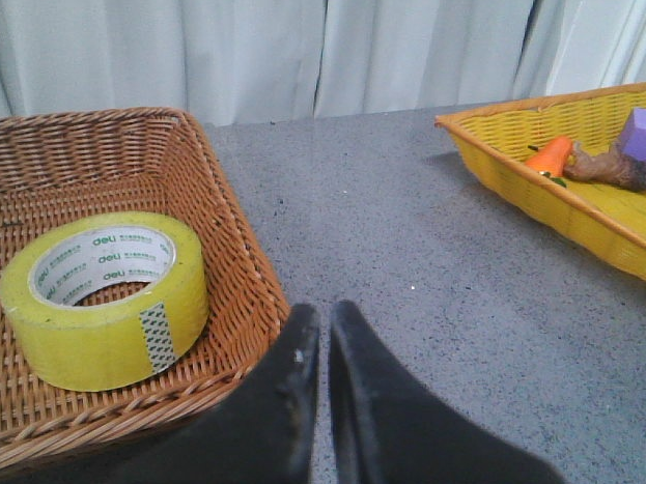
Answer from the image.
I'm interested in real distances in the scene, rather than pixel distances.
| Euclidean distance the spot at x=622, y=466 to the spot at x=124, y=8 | 56 centimeters. |
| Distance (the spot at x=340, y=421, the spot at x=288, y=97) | 58 centimeters. |
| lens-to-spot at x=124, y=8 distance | 51 centimeters. |
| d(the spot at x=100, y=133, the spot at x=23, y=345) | 24 centimeters. |
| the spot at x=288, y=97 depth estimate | 63 centimeters. |
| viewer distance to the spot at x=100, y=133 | 46 centimeters. |
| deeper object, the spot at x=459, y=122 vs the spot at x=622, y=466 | The spot at x=459, y=122. |
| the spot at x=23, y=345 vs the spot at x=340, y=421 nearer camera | The spot at x=340, y=421. |
